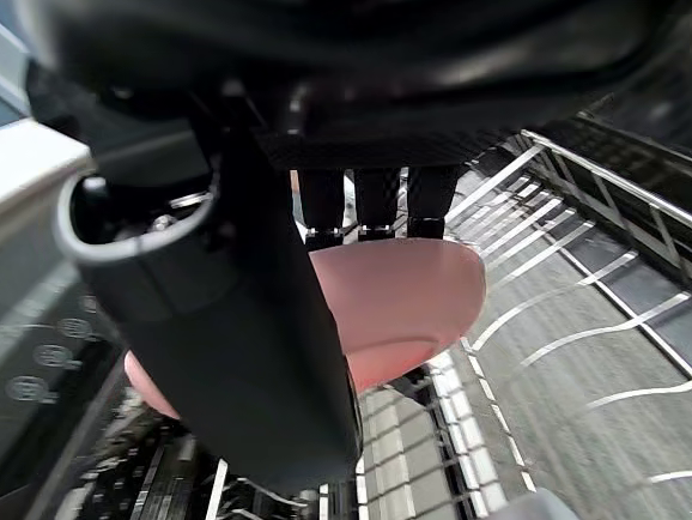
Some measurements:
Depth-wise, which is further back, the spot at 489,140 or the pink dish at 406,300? The pink dish at 406,300
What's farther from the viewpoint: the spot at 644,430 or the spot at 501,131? The spot at 644,430
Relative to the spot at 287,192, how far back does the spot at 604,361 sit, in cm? Approximately 49.9 centimeters
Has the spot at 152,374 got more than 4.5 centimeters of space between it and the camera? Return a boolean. True
